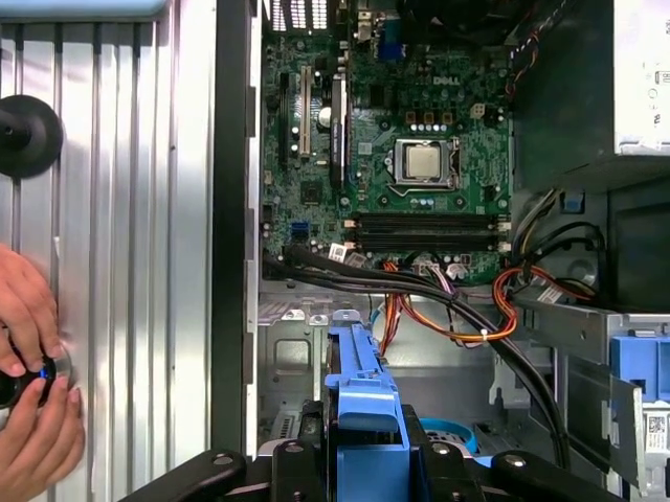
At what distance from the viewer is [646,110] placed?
0.270m

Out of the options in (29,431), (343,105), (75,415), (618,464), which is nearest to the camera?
(618,464)

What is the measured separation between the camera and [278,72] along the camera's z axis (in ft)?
1.333

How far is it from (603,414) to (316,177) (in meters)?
0.298

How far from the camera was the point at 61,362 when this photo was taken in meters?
0.409

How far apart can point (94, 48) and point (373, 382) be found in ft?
1.520

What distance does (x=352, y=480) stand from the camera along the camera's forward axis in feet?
0.377

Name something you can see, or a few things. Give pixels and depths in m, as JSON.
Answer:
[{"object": "slatted table", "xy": [126, 208], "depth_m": 0.421}]

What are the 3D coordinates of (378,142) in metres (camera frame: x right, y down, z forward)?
(0.042, -0.112, 0.408)

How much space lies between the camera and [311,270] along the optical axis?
0.345 metres

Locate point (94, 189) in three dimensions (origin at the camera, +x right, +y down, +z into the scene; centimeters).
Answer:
(-24.6, -6.8, 42.0)

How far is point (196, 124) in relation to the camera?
42.3 centimetres

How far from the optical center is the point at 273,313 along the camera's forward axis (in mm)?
301

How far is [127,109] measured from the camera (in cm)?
42.2

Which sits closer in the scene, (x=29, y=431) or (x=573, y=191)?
(x=29, y=431)

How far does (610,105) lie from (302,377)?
0.344m

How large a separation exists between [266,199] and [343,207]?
76mm

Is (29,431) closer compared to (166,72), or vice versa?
(29,431)
